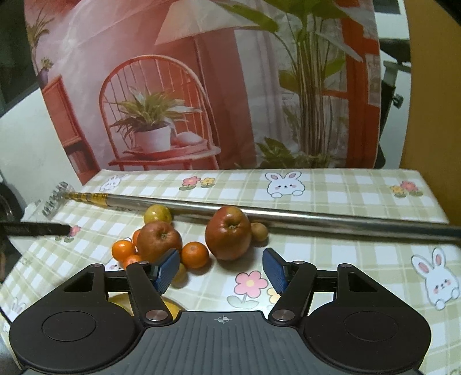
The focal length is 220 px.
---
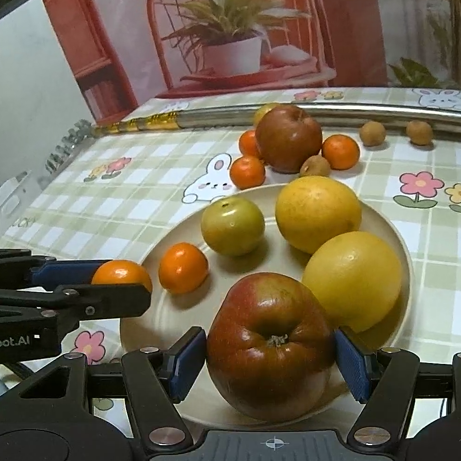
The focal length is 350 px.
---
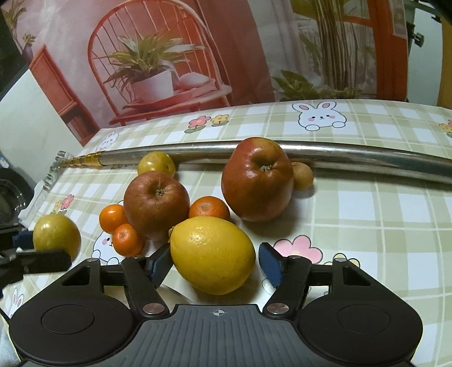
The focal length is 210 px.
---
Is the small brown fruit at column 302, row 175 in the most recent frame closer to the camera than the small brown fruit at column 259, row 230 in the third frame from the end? Yep
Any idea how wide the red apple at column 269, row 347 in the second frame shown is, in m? 0.052
